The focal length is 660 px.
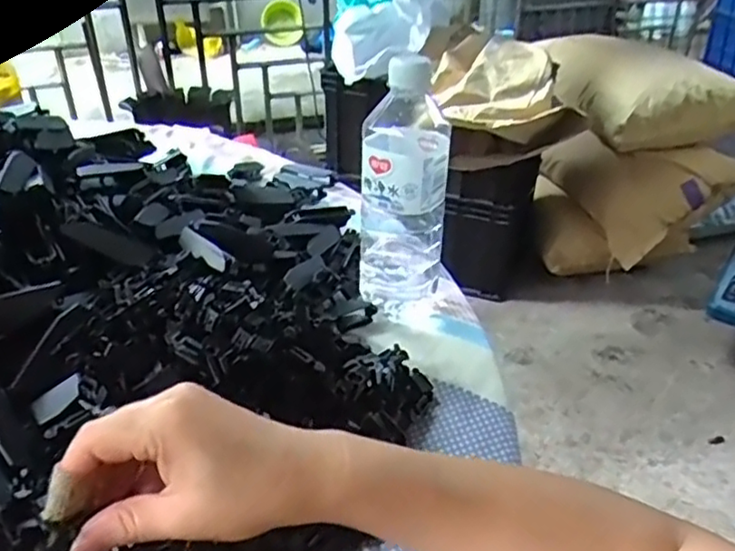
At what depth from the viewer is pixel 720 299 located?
1.759m

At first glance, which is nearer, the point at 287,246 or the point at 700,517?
the point at 287,246

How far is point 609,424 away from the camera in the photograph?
162.7 centimetres

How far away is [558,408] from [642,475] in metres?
0.258

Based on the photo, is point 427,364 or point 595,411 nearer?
point 427,364

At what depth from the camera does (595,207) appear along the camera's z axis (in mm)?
2338

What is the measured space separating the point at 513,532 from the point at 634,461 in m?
1.306

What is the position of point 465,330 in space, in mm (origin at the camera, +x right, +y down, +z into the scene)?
(82, 46, 555)

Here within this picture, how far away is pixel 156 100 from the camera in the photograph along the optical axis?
8.795ft

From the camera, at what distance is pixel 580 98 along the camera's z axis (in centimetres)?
230.4

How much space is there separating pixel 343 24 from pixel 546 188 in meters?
1.038

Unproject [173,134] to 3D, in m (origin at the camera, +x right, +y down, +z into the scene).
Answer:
(-0.277, -0.201, 0.941)

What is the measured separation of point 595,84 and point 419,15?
0.702 meters

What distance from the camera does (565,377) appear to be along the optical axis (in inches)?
67.71

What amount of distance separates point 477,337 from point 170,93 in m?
2.465

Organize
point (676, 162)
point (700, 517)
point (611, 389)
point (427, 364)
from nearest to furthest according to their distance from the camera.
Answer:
1. point (427, 364)
2. point (700, 517)
3. point (611, 389)
4. point (676, 162)

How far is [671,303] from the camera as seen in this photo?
211.5 cm

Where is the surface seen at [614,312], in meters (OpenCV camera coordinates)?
(0.752, 0.112, 2.001)

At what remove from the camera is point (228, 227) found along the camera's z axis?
0.543 meters

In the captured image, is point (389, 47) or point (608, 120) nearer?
point (389, 47)

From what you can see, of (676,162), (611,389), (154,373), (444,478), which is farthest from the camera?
(676,162)

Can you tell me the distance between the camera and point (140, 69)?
2688 mm

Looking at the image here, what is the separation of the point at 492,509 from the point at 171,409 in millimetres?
163
